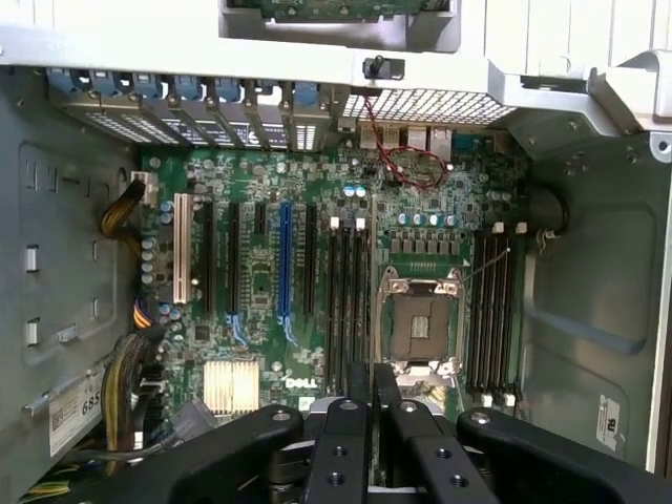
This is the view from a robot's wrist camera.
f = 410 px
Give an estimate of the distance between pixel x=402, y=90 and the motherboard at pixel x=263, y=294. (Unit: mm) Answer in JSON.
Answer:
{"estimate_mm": 205}
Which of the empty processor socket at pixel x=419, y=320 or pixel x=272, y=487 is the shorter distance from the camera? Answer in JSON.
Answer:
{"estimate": "pixel x=272, y=487"}
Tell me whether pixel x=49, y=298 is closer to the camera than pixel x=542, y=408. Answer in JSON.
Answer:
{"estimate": true}
